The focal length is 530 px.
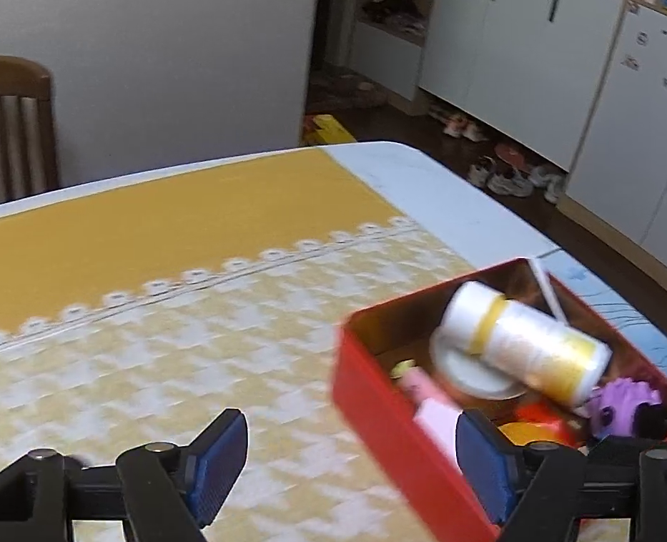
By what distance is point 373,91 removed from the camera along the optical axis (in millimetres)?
2808

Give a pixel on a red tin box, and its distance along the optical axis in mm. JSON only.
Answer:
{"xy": [394, 424], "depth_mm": 283}

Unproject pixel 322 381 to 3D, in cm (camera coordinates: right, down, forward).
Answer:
(-0.8, 7.6, 36.3)

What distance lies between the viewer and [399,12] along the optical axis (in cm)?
282.4

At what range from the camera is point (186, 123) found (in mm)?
1260

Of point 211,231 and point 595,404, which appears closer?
point 595,404

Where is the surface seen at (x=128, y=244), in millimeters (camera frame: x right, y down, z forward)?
(-182, -25, 452)

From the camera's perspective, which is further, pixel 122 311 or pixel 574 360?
pixel 122 311

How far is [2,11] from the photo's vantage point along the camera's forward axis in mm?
842

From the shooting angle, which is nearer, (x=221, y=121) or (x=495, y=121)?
(x=221, y=121)

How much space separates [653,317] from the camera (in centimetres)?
165.9

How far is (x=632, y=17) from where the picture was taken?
1.607 metres

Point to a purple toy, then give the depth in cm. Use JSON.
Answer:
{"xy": [626, 401], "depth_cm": 30.4}

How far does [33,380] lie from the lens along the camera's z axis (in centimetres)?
32.6

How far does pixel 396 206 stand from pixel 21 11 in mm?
903

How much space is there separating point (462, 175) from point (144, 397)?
2141 millimetres

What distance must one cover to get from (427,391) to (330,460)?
7.7cm

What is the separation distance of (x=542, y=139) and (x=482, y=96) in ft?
1.268

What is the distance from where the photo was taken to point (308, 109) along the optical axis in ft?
8.711

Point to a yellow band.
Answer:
(489, 323)
